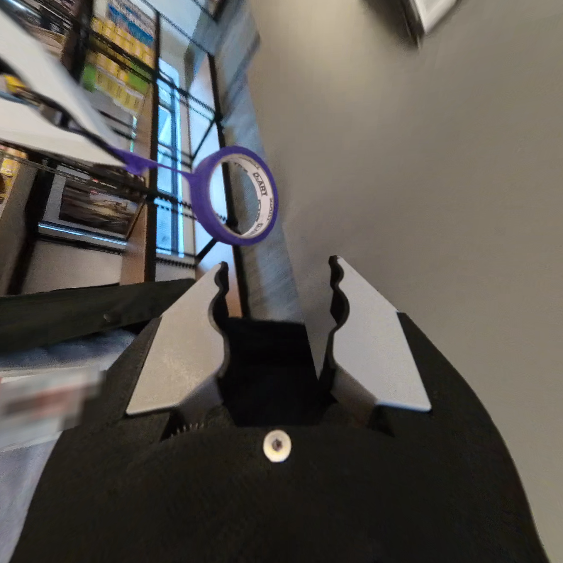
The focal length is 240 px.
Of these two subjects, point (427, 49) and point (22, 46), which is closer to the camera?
point (22, 46)

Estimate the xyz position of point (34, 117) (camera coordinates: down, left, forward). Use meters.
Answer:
(-0.095, 0.143, 0.136)

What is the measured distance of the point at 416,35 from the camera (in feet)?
0.641

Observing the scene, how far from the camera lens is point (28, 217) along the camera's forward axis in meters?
1.301

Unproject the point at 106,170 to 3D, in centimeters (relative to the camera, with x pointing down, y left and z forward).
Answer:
(-72.5, 114.2, 153.9)

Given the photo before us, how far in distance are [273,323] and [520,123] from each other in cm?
38.7

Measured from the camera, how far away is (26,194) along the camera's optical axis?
3.604 feet

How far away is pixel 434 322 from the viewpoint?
0.171 meters

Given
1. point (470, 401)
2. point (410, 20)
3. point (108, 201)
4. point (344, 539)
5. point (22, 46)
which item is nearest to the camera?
point (344, 539)

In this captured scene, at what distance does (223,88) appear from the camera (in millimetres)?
2567

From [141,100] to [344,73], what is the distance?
2.827 metres

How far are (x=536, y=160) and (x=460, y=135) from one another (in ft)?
0.169

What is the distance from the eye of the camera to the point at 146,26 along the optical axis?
2315 millimetres

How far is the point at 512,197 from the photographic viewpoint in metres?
0.149

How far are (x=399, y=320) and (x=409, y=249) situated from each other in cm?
12.5

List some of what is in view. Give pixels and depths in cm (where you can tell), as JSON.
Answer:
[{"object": "strip", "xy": [170, 169]}, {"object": "roll", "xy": [201, 201], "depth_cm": 19.8}]

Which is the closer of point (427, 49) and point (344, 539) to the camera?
point (344, 539)

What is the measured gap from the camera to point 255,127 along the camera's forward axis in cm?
194.9
